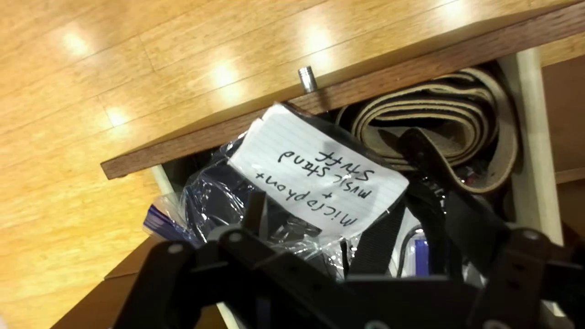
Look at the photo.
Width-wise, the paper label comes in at 7.7 cm.
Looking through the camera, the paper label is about 24.0 cm away.
